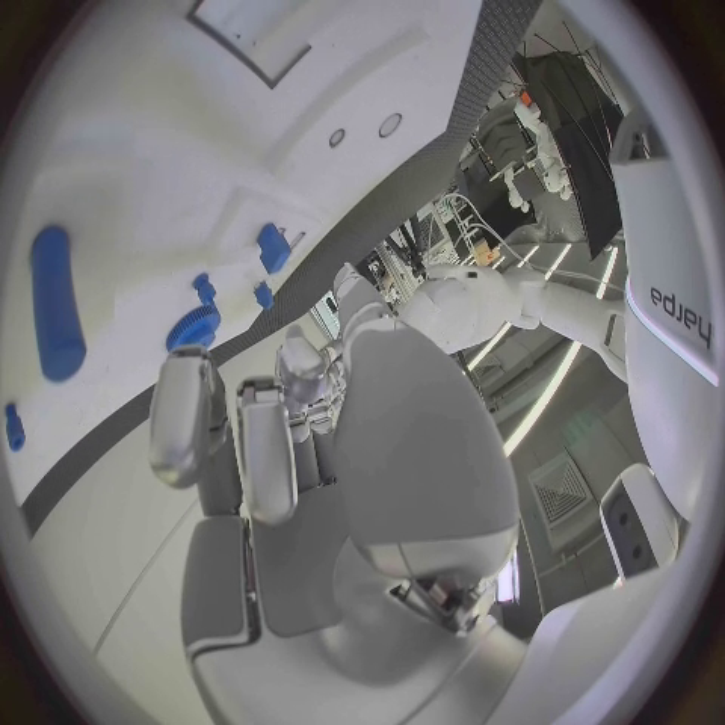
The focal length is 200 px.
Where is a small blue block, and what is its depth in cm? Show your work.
Pixel: (275, 249)
Edges: (263, 229), (282, 267)
Apparent size = √((282 − 263)² + (267 − 229)²) = 42 px
Actual size ≈ 3.1 cm
Depth = focal length × actual size ÷ apparent size = 200 × 3.1 ÷ 42 = 14.8 cm
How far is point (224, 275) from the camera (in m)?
0.156
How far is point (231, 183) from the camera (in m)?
0.085
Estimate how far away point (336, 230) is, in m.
0.278
